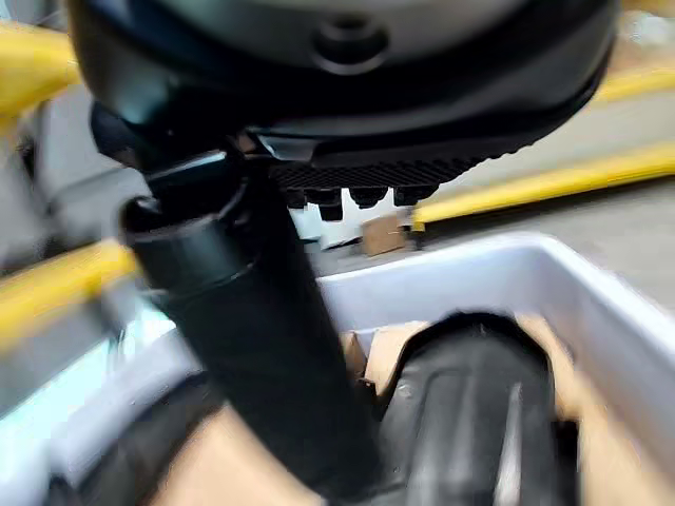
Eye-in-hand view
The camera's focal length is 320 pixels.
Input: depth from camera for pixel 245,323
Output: Approximately 6.9 cm.
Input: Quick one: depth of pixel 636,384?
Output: Approximately 20.1 cm.
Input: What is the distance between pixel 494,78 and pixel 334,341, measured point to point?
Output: Approximately 6.6 cm.
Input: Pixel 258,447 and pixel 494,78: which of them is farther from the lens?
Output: Pixel 258,447.
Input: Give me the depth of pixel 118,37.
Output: Approximately 4.3 cm.
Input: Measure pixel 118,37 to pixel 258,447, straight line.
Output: Approximately 9.2 cm.
